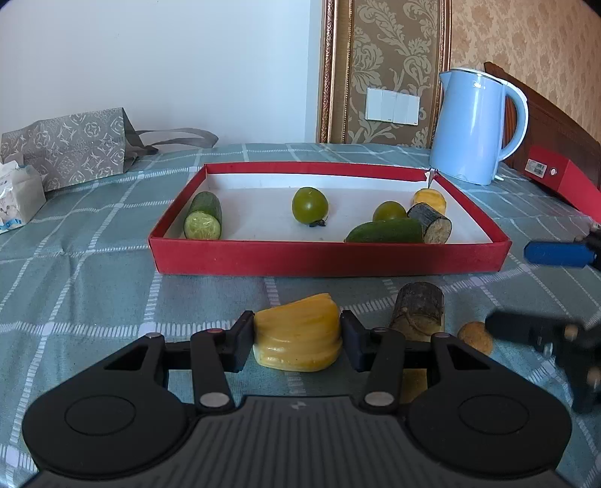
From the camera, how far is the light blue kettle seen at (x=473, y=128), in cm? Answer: The light blue kettle seen at (x=473, y=128) appears at a camera distance of 43.0 centimetres.
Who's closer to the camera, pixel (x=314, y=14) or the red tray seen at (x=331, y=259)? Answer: Of the red tray seen at (x=331, y=259) and pixel (x=314, y=14), the one nearer the lens is the red tray seen at (x=331, y=259).
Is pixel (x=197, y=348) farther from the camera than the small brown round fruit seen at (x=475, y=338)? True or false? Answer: False
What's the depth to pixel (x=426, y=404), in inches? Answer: The camera sees pixel (x=426, y=404) at a depth of 2.1 inches.
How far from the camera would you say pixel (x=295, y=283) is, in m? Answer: The range from the camera to pixel (x=295, y=283) is 0.209 metres.
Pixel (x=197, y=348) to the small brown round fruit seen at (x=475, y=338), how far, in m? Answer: The direct distance between pixel (x=197, y=348) and the small brown round fruit seen at (x=475, y=338) works out to 0.153 metres.
